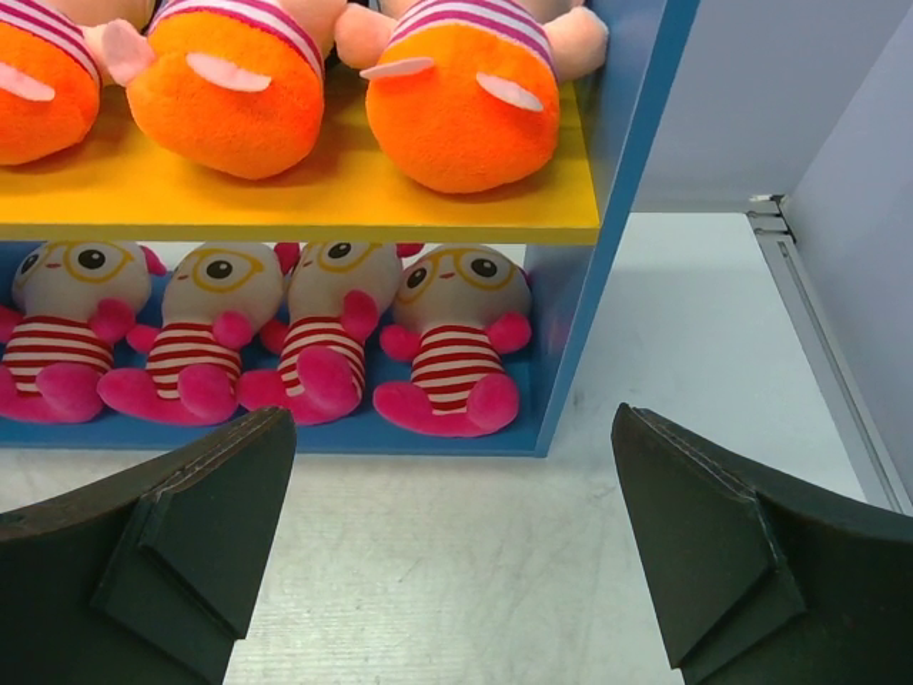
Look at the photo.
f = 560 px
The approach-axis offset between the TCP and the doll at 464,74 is 14 centimetres.
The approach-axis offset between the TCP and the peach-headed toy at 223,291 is 25 centimetres.
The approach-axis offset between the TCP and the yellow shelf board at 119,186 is 16 centimetres.
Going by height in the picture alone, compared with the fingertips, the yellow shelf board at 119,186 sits higher.
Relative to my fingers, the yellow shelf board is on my left.
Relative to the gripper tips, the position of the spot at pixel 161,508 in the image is lower.
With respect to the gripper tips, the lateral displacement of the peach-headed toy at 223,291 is 19 centimetres left.
